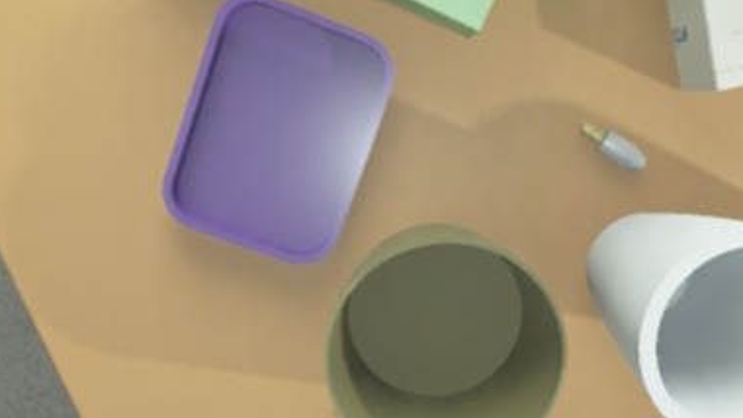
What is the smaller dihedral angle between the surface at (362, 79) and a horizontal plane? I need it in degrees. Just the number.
0
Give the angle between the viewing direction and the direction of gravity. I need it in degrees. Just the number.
8
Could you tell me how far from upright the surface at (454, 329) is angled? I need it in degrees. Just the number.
90
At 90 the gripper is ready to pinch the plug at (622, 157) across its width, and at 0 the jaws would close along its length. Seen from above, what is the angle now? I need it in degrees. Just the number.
33
